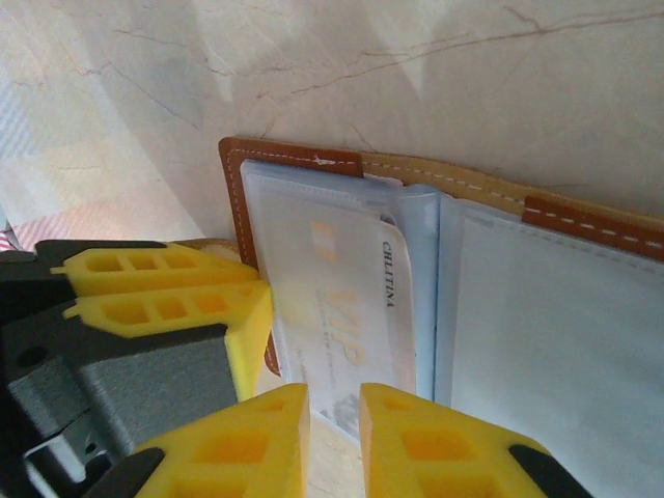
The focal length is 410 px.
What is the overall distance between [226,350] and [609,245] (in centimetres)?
9.2

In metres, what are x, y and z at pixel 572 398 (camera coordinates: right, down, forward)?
(0.052, 0.031, 0.086)

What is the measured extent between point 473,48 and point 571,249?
42mm

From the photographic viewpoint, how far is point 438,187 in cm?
9.1

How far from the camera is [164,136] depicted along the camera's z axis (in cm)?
16.5

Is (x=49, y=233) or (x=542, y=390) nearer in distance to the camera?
(x=542, y=390)

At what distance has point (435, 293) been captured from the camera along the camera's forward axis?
3.88 inches

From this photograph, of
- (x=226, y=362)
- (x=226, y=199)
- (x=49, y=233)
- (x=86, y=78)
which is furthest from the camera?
(x=49, y=233)

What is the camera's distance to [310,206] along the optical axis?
11.0 centimetres

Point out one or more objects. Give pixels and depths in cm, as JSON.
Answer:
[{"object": "card holder", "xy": [286, 156], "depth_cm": 11.8}, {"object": "pale whitish credit card", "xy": [358, 302], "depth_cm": 11.1}]

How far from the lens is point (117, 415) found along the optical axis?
0.098 meters

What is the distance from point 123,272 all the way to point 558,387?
12.0cm

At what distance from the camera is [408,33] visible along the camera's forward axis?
0.085 metres

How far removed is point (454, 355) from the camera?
10.2 centimetres

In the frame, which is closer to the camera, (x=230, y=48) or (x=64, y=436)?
(x=64, y=436)

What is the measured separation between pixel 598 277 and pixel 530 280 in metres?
0.012

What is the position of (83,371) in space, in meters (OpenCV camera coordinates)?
(-0.054, 0.027, 0.089)

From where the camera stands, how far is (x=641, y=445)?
3.13 inches
